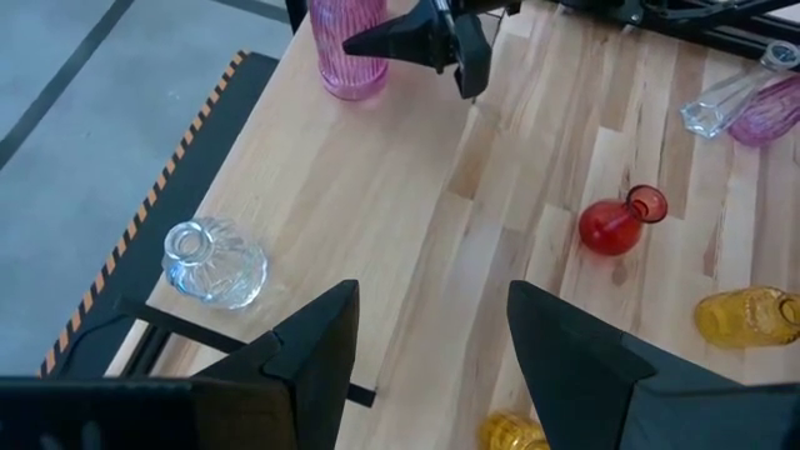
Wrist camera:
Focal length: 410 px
Input: If fog creeps into the image from the bottom edge, which of the pink ribbed vase at pixel (354, 74) or the red vase at pixel (613, 220) is swallowed first?
Output: the red vase
Input: Would pushing the pink ribbed vase at pixel (354, 74) to the left, as seen from the camera, move it toward the red vase at pixel (613, 220)?
Output: no
Input: Does the red vase at pixel (613, 220) sit sideways between the pink ribbed vase at pixel (354, 74) and the image's right edge?
Output: yes
